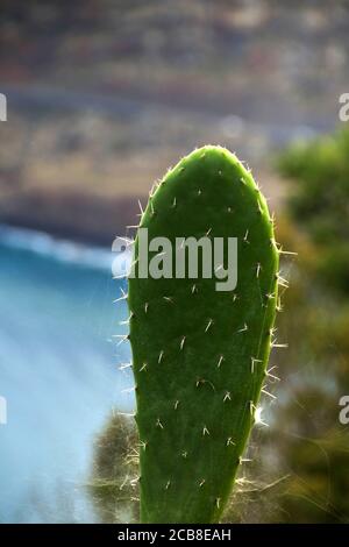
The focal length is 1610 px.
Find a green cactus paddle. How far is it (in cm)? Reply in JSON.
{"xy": [201, 339], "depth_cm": 132.6}
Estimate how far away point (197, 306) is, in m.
1.322
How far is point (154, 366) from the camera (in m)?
1.343
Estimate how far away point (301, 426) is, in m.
1.693
